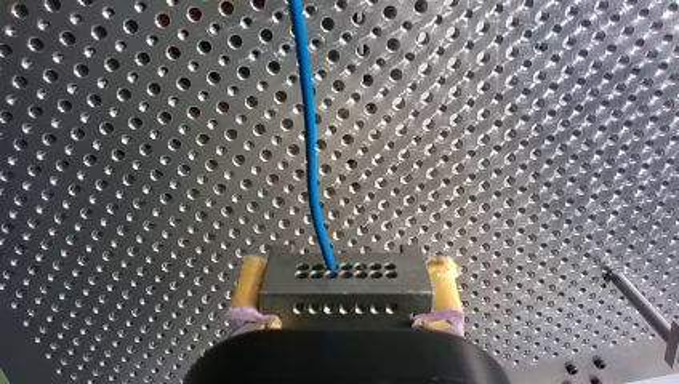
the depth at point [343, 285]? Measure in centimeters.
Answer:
11.4 cm from the camera.
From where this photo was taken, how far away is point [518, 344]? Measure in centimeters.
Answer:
47.3 cm, roughly.
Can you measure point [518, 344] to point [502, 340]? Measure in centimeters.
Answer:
I'd say 1.9 cm.
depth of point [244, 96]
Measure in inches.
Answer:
That's 12.8 in.
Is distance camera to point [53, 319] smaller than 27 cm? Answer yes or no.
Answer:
no
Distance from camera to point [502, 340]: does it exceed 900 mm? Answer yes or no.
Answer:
no
